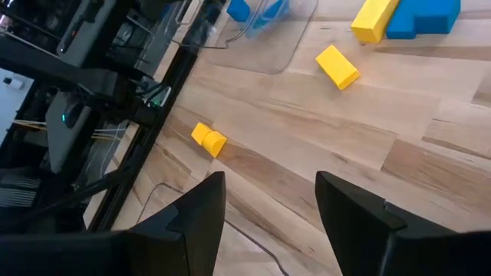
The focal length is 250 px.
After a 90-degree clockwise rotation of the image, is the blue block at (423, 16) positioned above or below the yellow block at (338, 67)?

Below

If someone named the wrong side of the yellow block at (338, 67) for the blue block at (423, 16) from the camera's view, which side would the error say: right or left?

Left

